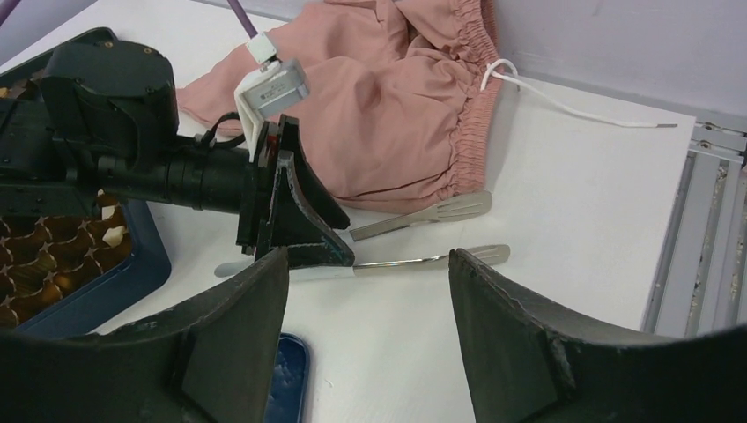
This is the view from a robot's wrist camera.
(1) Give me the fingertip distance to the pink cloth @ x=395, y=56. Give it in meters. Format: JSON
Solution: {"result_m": 0.435}
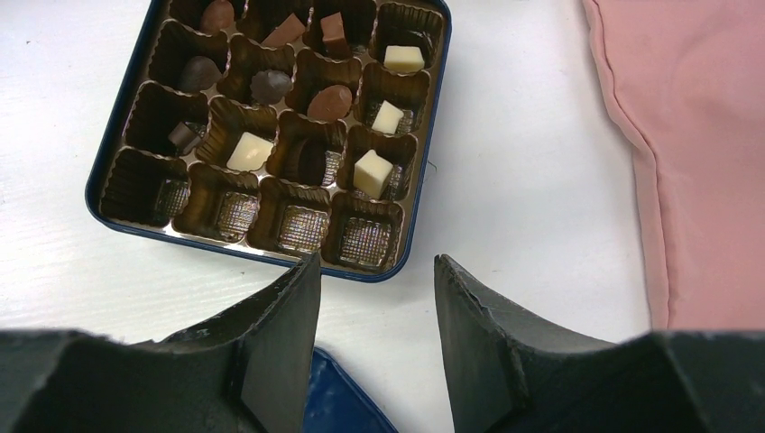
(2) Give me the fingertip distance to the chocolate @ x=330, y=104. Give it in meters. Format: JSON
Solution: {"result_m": 0.153}
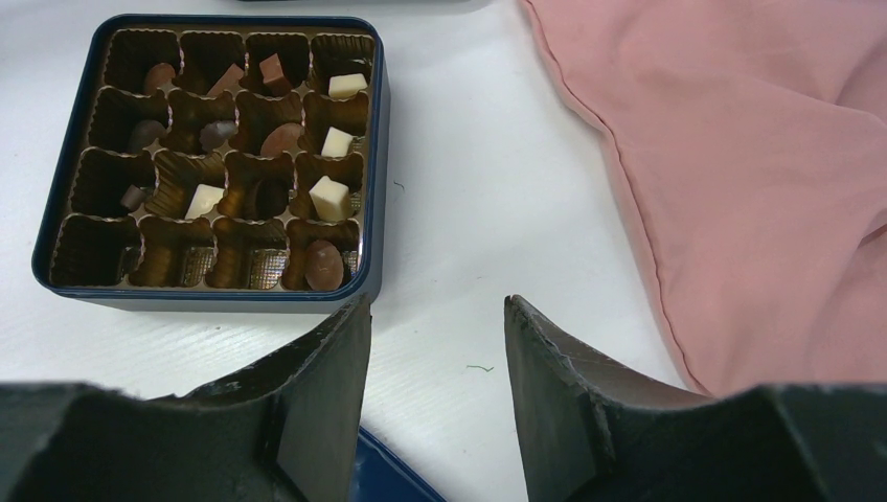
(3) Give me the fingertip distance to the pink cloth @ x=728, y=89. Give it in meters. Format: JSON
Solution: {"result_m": 0.279}
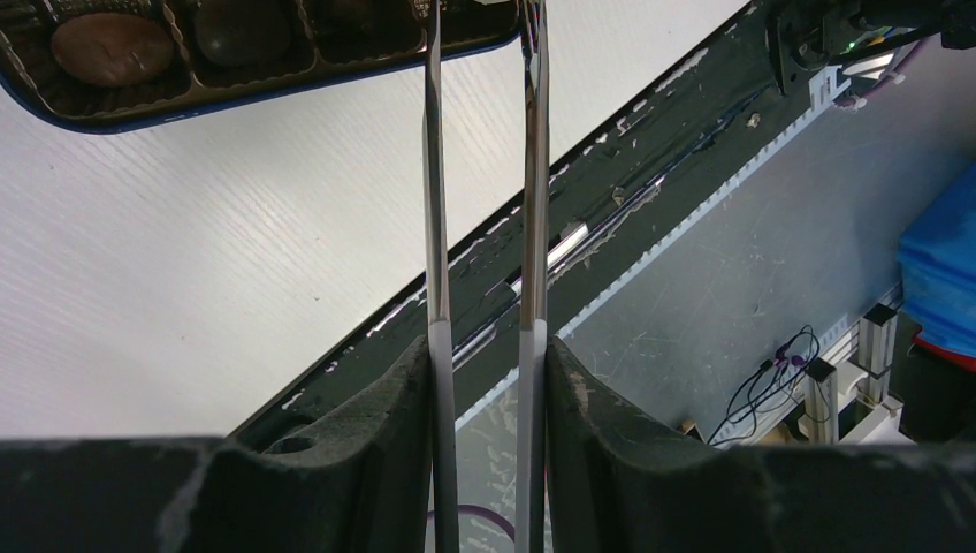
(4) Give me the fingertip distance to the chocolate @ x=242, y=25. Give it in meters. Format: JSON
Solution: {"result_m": 0.156}
